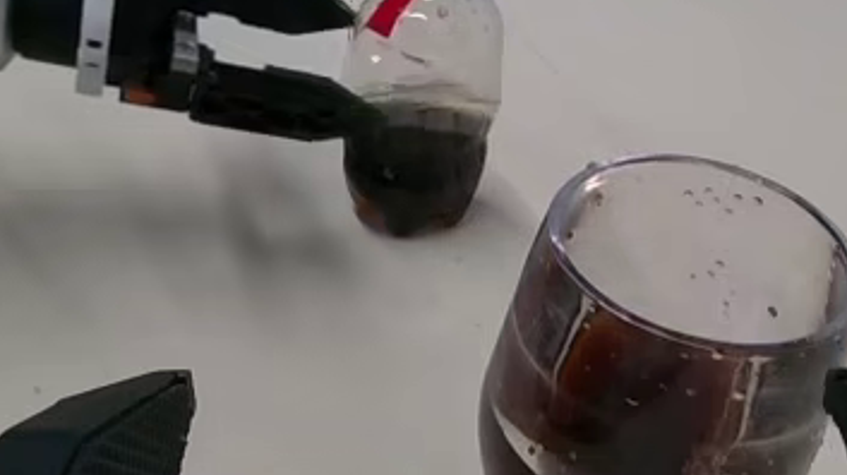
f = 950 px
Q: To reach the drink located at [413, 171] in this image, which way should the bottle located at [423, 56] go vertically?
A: down
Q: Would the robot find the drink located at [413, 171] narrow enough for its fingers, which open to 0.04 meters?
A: No
